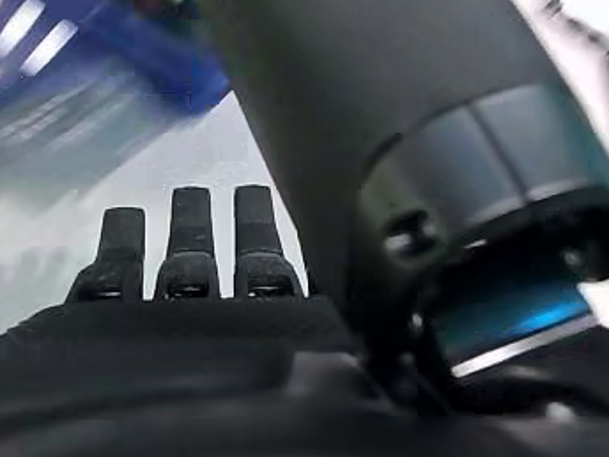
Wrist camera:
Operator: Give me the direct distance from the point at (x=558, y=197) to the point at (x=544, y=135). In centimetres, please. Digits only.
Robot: 0.6
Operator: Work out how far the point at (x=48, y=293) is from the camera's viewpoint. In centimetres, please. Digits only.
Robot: 45.0
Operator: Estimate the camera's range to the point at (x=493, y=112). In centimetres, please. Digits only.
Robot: 5.6
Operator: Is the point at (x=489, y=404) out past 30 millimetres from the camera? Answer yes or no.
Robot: yes
